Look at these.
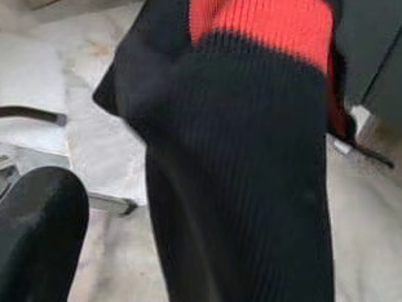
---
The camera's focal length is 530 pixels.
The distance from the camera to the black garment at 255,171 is 8.1 cm.
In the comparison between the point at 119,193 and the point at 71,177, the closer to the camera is the point at 71,177.
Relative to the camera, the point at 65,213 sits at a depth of 8.5 cm.
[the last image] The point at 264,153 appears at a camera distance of 8.1 cm.
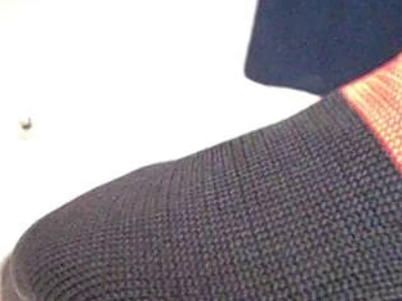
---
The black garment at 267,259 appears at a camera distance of 6.1 cm.
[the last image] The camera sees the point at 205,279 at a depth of 6.0 cm.
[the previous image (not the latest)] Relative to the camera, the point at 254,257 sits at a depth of 8.0 cm.
